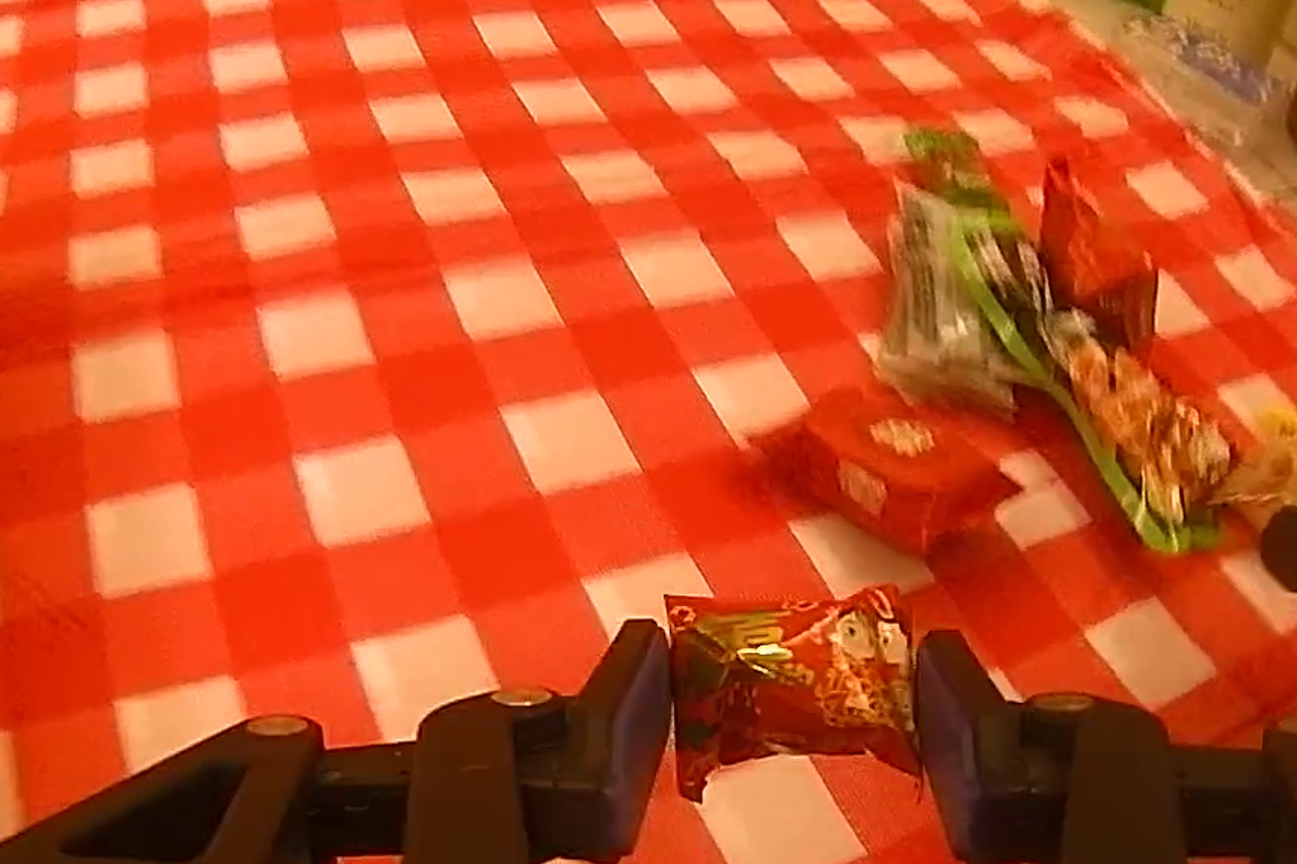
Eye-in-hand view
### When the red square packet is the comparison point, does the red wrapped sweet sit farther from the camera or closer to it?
Closer.

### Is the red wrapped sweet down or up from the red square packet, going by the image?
Down.

